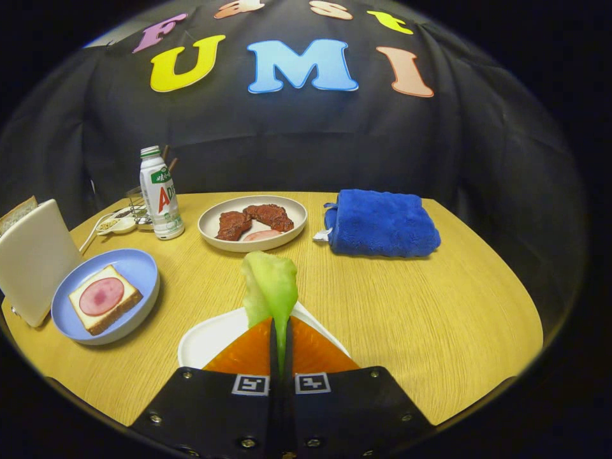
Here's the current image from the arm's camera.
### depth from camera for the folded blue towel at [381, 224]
29.3 centimetres.

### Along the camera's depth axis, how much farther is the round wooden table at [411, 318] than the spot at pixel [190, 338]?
4.9 centimetres.

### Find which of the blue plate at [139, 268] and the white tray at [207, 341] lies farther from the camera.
The blue plate.

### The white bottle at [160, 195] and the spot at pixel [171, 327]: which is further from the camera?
The white bottle at [160, 195].

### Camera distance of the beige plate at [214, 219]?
41.1 centimetres.

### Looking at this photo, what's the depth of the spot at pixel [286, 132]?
56.2 centimetres.

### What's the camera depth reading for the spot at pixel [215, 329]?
17.0 centimetres.

